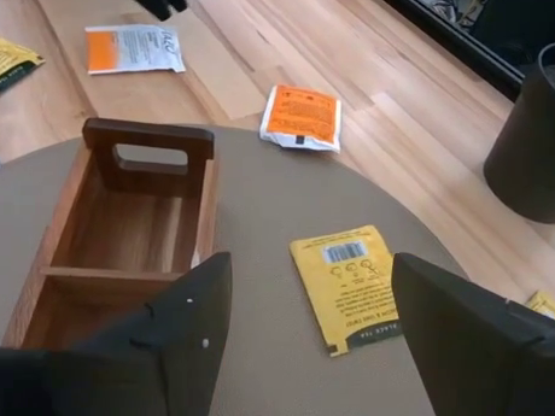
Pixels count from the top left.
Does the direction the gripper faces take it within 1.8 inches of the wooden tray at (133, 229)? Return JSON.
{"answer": false}
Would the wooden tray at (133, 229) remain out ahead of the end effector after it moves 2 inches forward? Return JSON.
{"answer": true}
